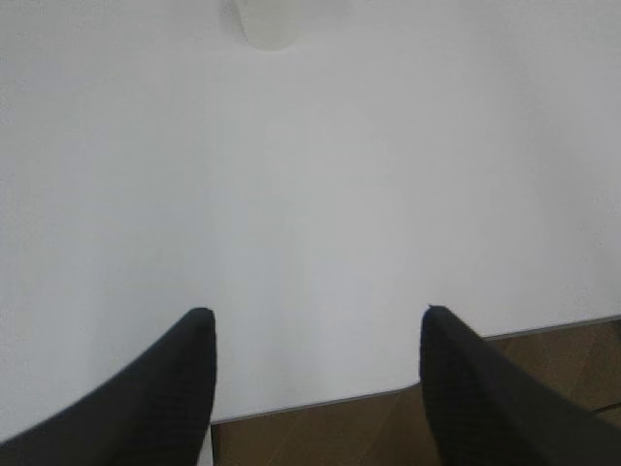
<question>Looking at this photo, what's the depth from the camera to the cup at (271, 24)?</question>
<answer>From the viewpoint of this photo, the cup at (271, 24) is 43.3 cm away.</answer>
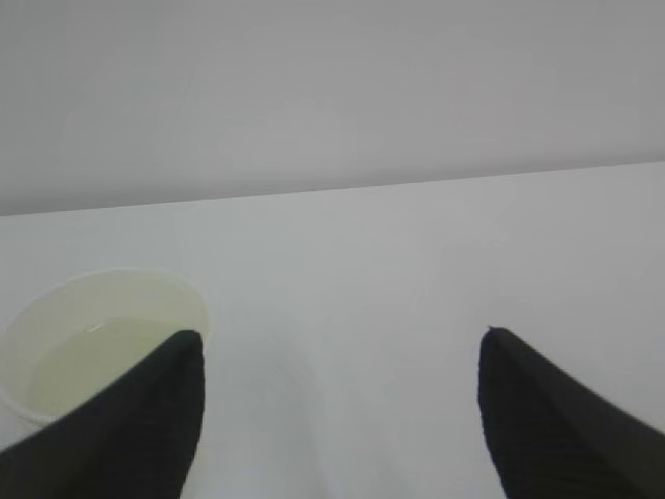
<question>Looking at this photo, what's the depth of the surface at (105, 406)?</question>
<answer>From the viewpoint of this photo, the surface at (105, 406) is 8.2 cm away.</answer>
